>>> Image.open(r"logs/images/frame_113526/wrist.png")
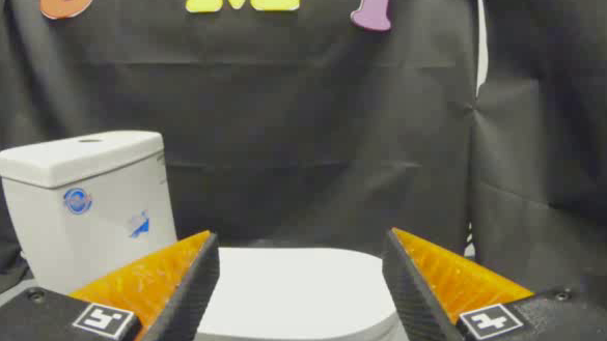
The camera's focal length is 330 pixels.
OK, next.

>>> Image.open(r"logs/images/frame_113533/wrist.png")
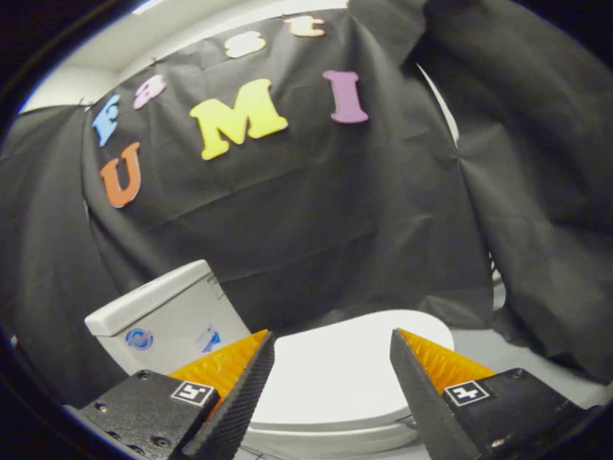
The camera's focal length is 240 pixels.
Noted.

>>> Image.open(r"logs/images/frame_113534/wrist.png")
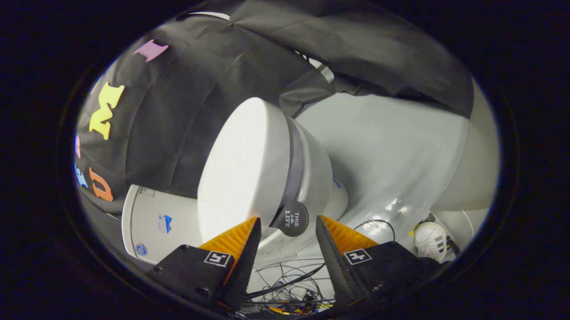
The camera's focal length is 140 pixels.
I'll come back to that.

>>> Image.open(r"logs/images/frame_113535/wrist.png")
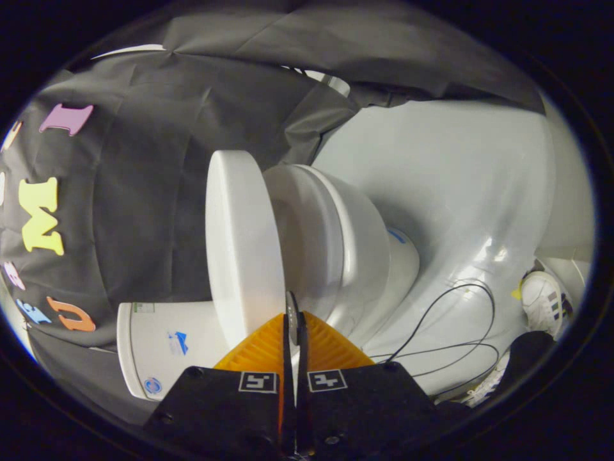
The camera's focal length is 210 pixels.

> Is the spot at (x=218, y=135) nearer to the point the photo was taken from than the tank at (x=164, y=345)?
No
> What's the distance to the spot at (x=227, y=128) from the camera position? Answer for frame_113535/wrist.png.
~74.4cm
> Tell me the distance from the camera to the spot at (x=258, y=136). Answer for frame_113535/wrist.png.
~83.4cm
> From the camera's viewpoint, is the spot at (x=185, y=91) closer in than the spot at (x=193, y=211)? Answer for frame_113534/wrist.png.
No
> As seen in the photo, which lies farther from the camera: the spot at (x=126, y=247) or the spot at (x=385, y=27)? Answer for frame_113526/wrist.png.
The spot at (x=385, y=27)
